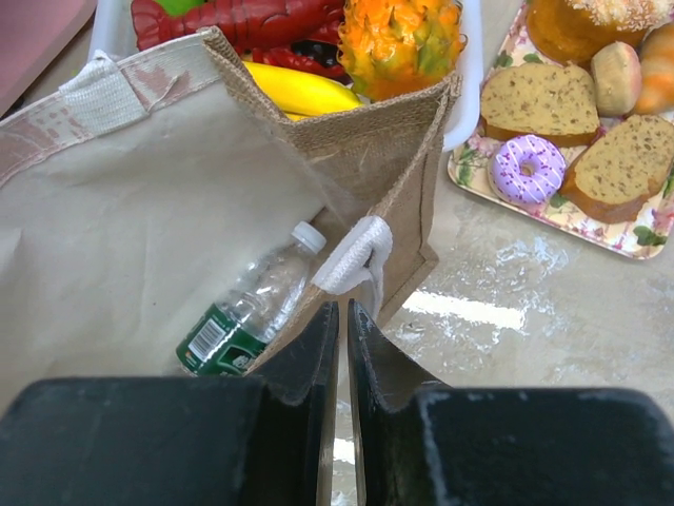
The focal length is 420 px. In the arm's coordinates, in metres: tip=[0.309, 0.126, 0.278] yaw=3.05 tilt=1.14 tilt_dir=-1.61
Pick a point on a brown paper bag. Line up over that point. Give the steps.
Brown paper bag: at (137, 233)
Going straight down, the gripper lands at: (375, 348)
Offset right in the picture ≈ -0.175 m
Offset up in the picture ≈ 0.078 m
Picture right, in the arm's axes = (cos(yaw), sin(yaw)) = (cos(3.05), sin(3.05)) = (-0.996, 0.091)
Picture up, in the arm's axes = (-sin(yaw), cos(yaw)) = (-0.091, -0.996)
Move = offset right · picture right + offset up · picture up = -0.175 · (-0.996, 0.091) + 0.078 · (-0.091, -0.996) = (0.167, -0.094) m
Goal = tip + move = (0.309, 0.126) + (0.167, -0.094) = (0.476, 0.032) m
Length of the move = √(0.167² + (-0.094)²) = 0.192 m
Lined up already (within 0.02 m)? 0.192 ≥ 0.02, so no
